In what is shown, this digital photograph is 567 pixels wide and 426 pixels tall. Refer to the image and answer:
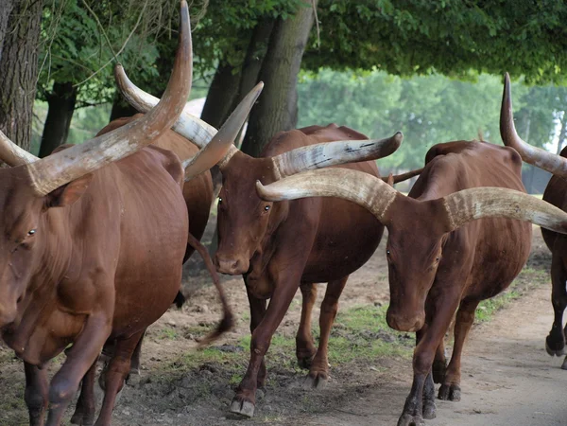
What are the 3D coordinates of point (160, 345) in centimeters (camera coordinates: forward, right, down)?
(1598, -108, 116)

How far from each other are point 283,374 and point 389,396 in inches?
55.5

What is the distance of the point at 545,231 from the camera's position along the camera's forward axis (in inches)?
687

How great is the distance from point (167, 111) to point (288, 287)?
443 centimetres

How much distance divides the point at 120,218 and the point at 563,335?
7.14 meters

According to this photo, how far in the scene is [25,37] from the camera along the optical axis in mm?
13633

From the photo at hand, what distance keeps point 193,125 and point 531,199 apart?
298cm

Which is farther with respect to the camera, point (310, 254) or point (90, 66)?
point (90, 66)

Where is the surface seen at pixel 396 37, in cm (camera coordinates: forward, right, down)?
(2878, 179, -277)

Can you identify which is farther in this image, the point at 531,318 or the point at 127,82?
the point at 531,318

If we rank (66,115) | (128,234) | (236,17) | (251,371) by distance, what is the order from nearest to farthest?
(128,234) → (251,371) → (236,17) → (66,115)

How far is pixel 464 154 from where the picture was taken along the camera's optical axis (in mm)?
14031

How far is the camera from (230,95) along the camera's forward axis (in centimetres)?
2809

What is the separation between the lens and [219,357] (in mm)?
15117

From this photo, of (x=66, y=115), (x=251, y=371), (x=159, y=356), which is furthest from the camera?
(x=66, y=115)

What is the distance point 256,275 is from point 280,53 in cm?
998

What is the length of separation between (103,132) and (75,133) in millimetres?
39670

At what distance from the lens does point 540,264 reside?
28.0 meters

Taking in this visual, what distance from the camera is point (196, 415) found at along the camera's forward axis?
1164cm

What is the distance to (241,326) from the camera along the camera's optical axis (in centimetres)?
1811

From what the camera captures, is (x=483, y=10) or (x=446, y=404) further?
(x=483, y=10)

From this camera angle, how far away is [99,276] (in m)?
8.96

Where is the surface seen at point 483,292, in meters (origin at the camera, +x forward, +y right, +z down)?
(13.77, 1.51, 0.60)
